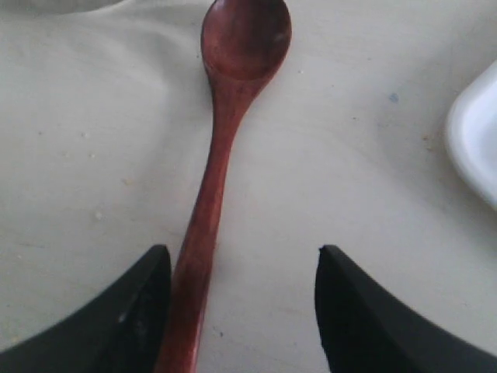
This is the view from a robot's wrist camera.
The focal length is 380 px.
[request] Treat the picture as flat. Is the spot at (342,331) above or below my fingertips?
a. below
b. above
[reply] a
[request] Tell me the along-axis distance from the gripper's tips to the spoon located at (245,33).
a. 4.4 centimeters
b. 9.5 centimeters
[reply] b
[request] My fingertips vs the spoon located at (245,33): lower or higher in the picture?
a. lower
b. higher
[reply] a
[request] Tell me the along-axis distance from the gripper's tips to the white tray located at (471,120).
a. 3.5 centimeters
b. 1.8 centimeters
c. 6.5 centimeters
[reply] c
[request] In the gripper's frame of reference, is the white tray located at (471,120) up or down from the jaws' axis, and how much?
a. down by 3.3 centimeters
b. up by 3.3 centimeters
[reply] b
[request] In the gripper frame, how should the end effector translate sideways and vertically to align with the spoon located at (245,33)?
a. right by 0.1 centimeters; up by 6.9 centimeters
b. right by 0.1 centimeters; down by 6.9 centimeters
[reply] a
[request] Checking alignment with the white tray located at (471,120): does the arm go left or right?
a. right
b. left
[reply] a
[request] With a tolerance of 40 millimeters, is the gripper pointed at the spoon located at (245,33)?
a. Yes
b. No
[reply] b
